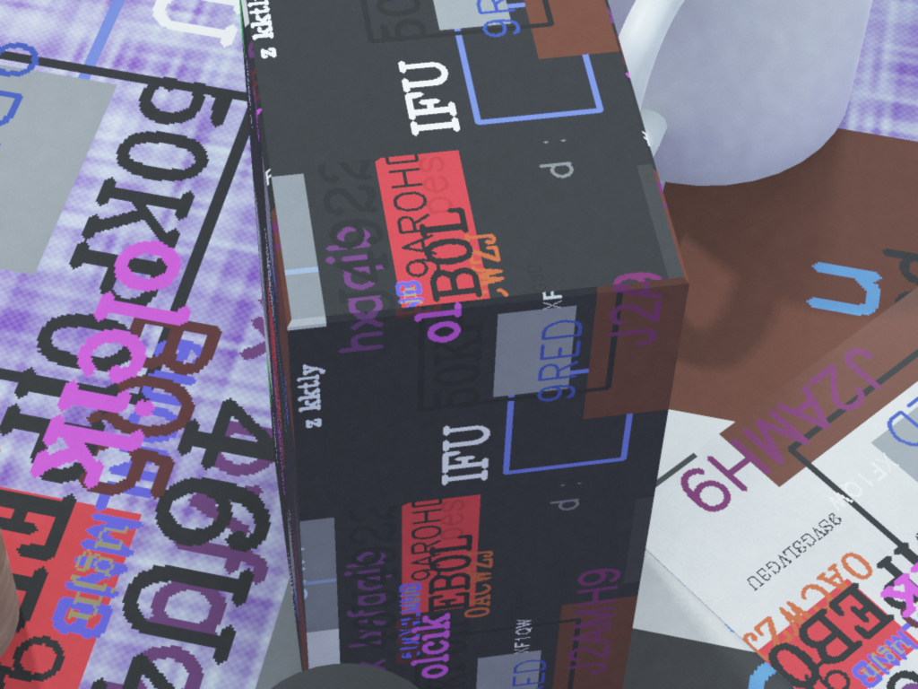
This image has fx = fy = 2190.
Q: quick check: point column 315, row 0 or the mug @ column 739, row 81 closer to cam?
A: Point column 315, row 0
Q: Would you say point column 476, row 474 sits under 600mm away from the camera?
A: Yes
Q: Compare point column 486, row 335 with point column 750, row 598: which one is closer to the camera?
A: Point column 486, row 335
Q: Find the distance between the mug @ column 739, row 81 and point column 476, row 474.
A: Approximately 193mm
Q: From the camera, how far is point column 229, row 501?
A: Approximately 510mm
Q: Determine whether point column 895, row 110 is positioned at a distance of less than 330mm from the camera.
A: No
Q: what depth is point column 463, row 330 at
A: Approximately 353mm
